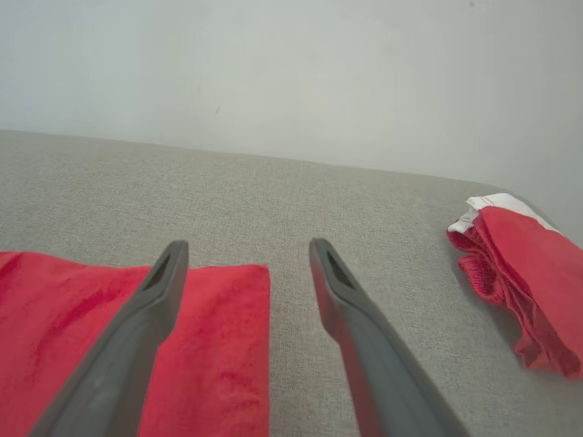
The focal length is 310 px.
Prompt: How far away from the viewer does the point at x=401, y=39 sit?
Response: About 517 mm.

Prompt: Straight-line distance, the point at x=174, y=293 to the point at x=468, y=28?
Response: About 602 mm.

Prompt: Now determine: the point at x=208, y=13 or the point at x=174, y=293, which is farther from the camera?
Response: The point at x=208, y=13.

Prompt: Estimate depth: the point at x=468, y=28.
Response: About 505 mm.

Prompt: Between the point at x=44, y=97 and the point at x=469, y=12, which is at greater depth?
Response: The point at x=44, y=97.

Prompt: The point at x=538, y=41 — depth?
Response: About 512 mm.

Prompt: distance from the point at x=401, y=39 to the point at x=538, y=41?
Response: About 210 mm.

